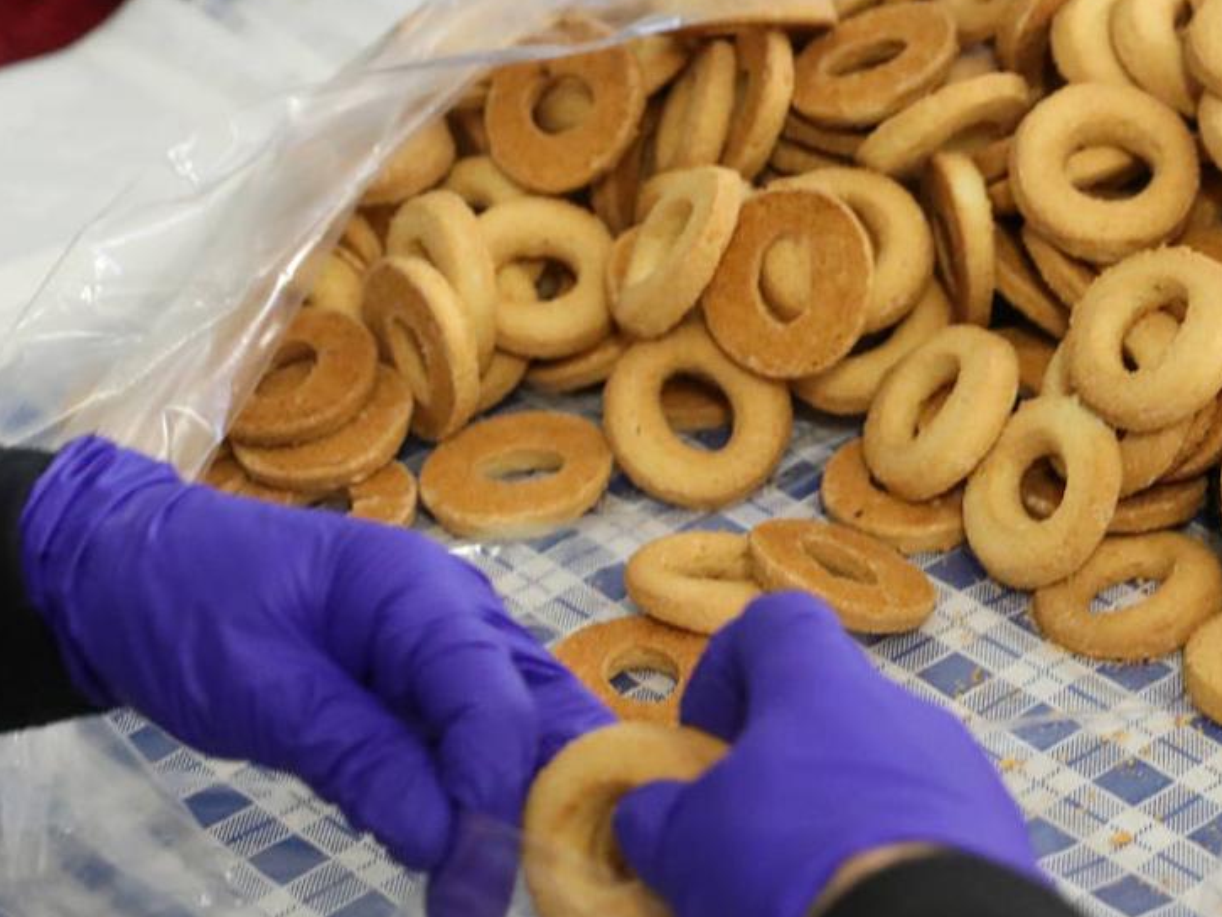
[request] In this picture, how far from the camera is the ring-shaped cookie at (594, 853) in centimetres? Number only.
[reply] 94.4
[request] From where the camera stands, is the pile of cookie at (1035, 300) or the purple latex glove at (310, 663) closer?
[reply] purple latex glove
